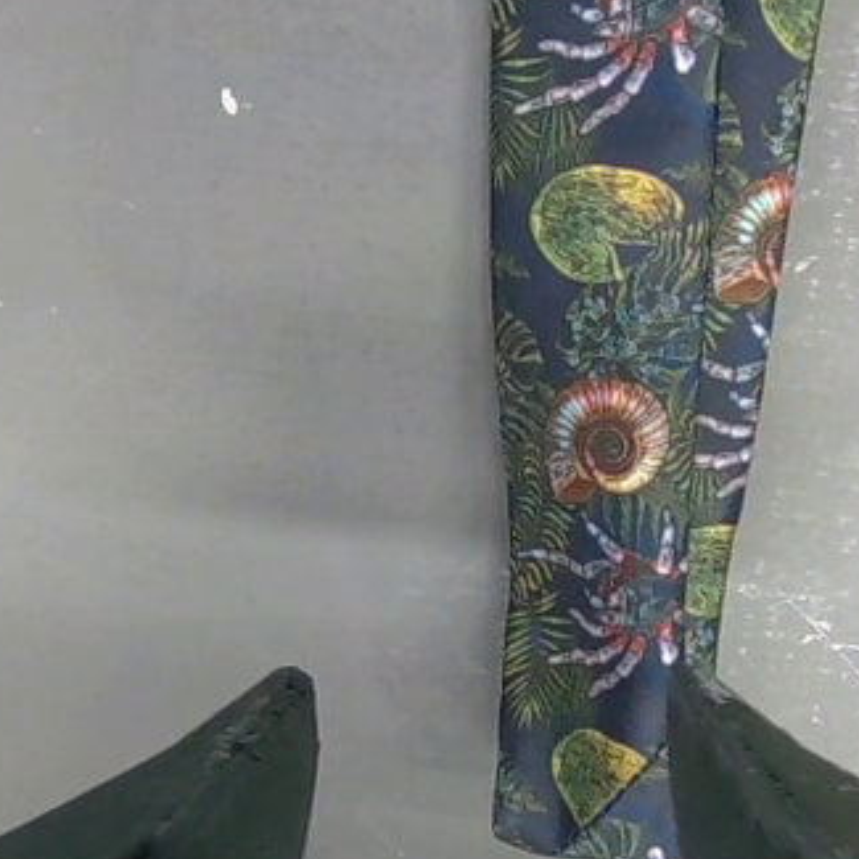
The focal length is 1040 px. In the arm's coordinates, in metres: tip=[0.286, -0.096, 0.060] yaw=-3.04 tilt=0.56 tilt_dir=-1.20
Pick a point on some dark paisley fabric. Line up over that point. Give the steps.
Dark paisley fabric: at (654, 46)
Going straight down, the gripper lands at: (520, 614)
Gap right in the image ≈ 0.019 m
Gap up in the image ≈ 0.090 m
Image right, in the arm's axes = (cos(yaw), sin(yaw)) = (cos(-3.04), sin(-3.04)) = (-0.995, -0.101)
Image up, in the arm's axes = (-sin(yaw), cos(yaw)) = (0.101, -0.995)
Move = gap right · image right + gap up · image up = 0.019 · (-0.995, -0.101) + 0.090 · (0.101, -0.995) = (-0.010, -0.091) m
Goal = tip + move = (0.286, -0.096) + (-0.010, -0.091) = (0.276, -0.187) m
Length of the move = √((-0.010)² + (-0.091)²) = 0.092 m
Already lined up (within 0.02 m)? 0.092 ≥ 0.02, so no
